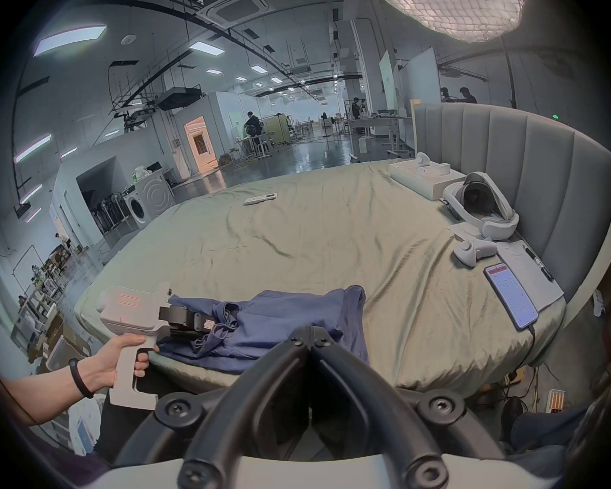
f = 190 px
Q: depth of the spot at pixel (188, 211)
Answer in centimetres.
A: 103.9 cm
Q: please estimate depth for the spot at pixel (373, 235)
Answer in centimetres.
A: 47.0 cm
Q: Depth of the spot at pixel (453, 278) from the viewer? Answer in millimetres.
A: 307 mm
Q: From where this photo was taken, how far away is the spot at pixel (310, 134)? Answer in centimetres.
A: 595.9 cm
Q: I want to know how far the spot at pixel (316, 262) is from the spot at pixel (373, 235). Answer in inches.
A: 6.6 in
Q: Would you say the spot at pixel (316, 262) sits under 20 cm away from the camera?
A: No
